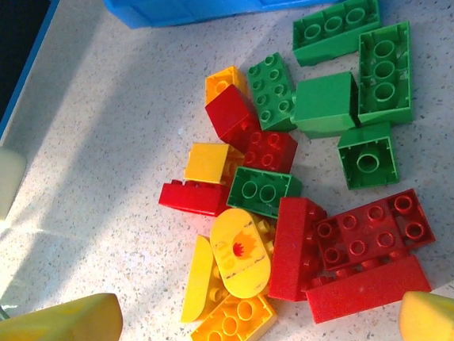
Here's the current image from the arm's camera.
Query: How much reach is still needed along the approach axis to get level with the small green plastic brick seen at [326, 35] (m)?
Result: 0.197 metres.
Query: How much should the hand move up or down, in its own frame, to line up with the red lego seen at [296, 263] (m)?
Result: Down: 0.049 metres.
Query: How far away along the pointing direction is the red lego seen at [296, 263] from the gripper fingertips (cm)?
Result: 8.2 centimetres.
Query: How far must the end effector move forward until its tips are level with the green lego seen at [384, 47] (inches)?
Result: 6.4 inches.
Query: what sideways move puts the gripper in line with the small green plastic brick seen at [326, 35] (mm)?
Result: Right: 53 millimetres.
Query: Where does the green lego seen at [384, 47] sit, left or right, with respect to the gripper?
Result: Right.
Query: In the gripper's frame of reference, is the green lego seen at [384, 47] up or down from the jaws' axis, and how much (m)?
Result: Up: 0.068 metres.
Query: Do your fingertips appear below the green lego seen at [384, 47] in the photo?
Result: Yes.
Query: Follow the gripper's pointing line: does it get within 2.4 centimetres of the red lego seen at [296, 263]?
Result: No.
